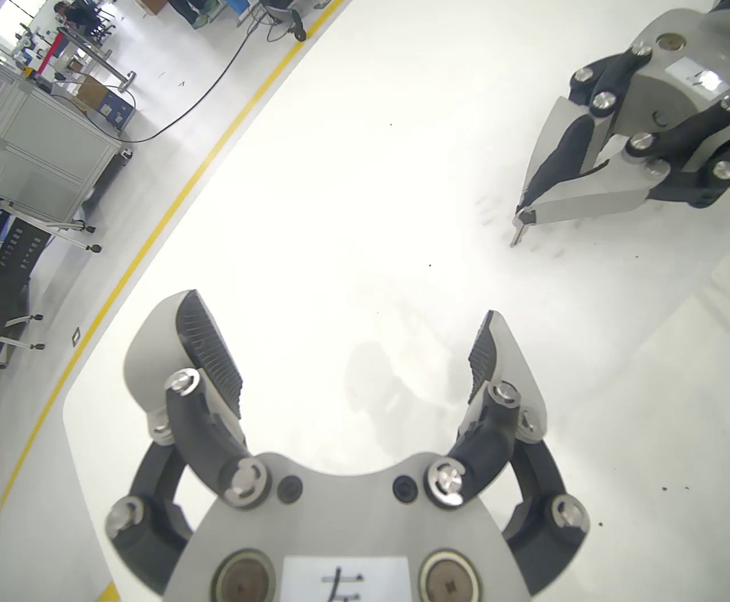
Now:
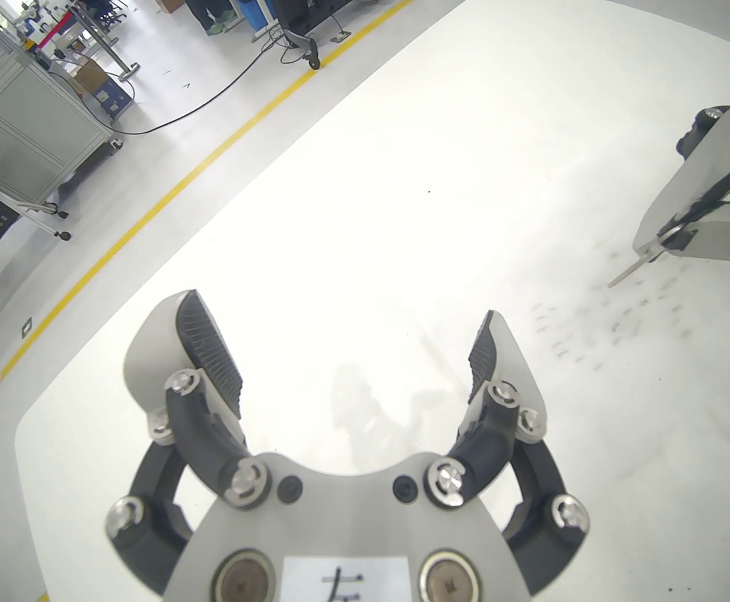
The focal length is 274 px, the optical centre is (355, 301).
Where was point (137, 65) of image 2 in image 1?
[133, 73]
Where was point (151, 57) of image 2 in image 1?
[145, 63]
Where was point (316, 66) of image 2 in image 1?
[302, 37]
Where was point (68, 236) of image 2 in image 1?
[99, 248]
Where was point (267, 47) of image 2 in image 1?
[252, 28]
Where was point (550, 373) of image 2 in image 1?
[517, 276]
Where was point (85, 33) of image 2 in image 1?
[80, 51]
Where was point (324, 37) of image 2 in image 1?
[307, 6]
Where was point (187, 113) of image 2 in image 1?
[187, 110]
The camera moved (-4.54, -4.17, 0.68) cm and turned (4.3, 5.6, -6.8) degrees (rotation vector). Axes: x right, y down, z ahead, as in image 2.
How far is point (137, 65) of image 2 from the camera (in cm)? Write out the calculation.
In image 1: (133, 73)
Lens distortion: too large to triangulate
Depth by eye ≈ 294.2 cm
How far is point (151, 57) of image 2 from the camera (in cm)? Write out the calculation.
In image 1: (145, 63)
Lens distortion: too large to triangulate
Depth by eye ≈ 289.4 cm
